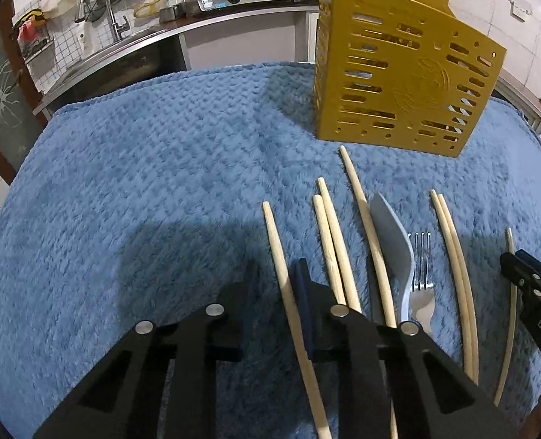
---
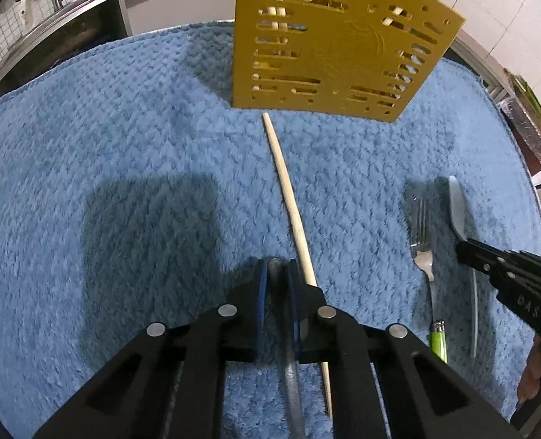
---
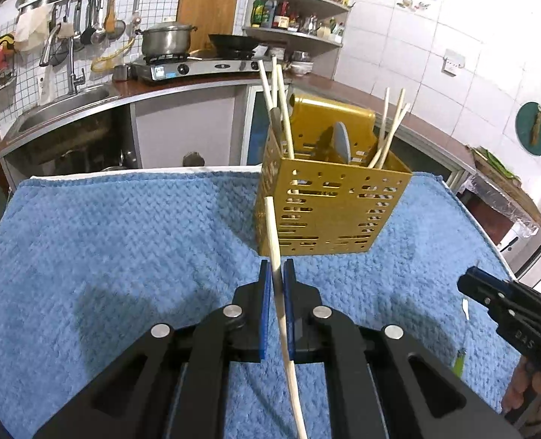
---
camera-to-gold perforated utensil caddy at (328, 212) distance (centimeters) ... 23.3
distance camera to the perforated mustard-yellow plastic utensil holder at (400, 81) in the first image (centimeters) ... 12.4
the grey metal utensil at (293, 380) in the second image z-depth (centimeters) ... 11.2
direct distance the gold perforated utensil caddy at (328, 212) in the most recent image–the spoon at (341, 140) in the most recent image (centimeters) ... 7.9
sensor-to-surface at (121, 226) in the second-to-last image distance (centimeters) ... 12.7
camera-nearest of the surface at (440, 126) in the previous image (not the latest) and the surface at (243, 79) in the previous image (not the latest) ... surface at (243, 79) in the previous image (not the latest)
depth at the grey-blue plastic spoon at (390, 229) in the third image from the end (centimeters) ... 11.5
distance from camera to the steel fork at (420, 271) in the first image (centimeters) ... 12.0
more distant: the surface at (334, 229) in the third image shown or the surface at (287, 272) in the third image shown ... surface at (334, 229) in the third image shown
